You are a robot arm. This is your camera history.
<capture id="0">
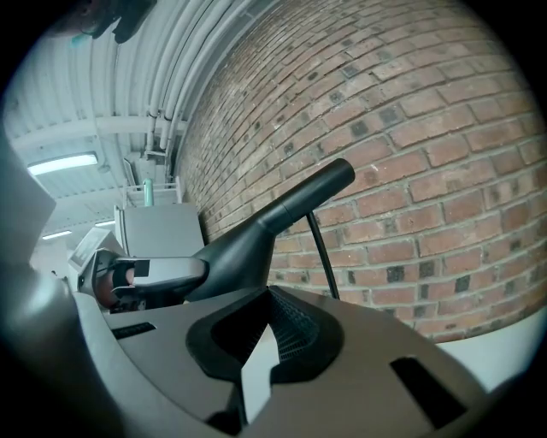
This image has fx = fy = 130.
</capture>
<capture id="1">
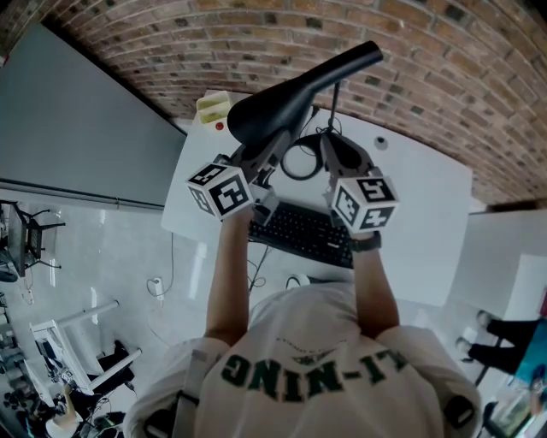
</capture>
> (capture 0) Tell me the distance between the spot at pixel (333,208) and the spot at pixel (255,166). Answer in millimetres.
Roughly 328 mm
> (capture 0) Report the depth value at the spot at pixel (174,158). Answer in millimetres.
Roughly 1661 mm
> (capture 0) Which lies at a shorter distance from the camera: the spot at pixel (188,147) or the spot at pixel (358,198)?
The spot at pixel (358,198)
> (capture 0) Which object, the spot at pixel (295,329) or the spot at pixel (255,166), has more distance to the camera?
The spot at pixel (255,166)
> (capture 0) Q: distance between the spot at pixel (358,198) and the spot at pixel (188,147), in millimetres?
Roughly 1547 mm
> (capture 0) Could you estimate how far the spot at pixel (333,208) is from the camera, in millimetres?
Roughly 309 mm
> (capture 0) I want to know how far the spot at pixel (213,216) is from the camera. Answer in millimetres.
Roughly 815 mm
